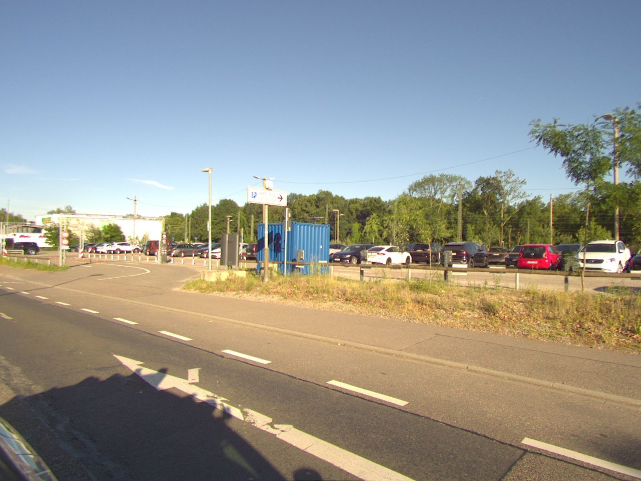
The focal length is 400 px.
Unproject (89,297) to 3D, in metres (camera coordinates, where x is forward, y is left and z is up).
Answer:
(12.30, 7.04, -1.69)

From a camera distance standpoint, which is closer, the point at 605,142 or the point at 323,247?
the point at 605,142

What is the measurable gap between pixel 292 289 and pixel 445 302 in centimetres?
495

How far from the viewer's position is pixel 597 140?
8.47 meters

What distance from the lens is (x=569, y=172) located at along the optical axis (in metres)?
9.10

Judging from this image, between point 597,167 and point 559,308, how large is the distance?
319 cm

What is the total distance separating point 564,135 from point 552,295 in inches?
133

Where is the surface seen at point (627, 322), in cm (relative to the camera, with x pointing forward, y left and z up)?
(652, -506, -131)

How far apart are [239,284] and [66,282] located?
30.9ft

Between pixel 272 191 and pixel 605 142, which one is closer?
pixel 605 142

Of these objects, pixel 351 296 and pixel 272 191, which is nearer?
pixel 351 296

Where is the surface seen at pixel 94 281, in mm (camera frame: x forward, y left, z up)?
(17716, 9938, -1769)

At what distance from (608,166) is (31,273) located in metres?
26.7

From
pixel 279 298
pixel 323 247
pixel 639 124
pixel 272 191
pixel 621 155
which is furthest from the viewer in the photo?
pixel 323 247

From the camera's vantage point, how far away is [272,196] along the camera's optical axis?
13689 millimetres

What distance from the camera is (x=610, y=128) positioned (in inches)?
317

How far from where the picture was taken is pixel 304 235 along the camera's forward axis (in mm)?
16761

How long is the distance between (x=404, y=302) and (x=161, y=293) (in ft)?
26.9

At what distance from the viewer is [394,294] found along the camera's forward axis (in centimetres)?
962

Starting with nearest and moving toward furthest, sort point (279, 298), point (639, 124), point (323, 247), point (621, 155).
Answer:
point (639, 124) → point (621, 155) → point (279, 298) → point (323, 247)

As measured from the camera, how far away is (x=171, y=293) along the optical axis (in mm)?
12804

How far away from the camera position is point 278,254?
55.8 ft

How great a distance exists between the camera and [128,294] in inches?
511
